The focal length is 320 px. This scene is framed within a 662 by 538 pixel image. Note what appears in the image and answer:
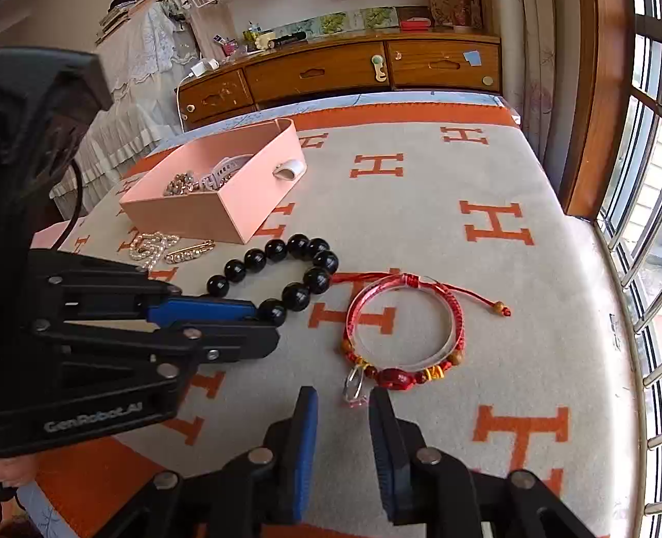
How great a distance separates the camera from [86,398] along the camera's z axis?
2.38 inches

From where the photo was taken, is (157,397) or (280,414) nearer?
(157,397)

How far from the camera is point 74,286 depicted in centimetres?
10.5

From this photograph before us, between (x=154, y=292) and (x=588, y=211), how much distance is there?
3.069 ft

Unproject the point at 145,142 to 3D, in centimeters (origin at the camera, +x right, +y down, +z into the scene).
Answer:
(-81.0, -58.5, 114.0)

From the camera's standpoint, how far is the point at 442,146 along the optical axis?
27.6 centimetres

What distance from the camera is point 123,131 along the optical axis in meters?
1.12

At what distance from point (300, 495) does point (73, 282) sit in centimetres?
13.0

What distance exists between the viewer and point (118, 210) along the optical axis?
39.2 centimetres

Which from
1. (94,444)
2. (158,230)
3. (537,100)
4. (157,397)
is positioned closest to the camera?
(157,397)

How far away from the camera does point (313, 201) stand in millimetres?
251

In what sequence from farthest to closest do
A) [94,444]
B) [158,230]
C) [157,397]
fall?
[158,230] > [94,444] > [157,397]

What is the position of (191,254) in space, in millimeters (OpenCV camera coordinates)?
(-113, -14, 239)

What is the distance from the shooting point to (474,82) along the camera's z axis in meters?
0.75

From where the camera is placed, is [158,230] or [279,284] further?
[158,230]

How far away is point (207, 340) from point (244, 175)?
0.456 ft

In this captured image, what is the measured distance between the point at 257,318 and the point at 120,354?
83 mm

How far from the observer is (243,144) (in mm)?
324

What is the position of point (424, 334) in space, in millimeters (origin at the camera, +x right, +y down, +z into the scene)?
(46, 32, 148)

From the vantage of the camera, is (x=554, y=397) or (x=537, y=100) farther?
(x=537, y=100)

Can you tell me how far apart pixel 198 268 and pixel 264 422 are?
139 mm

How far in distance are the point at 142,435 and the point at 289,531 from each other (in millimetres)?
104

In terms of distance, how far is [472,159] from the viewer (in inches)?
9.93
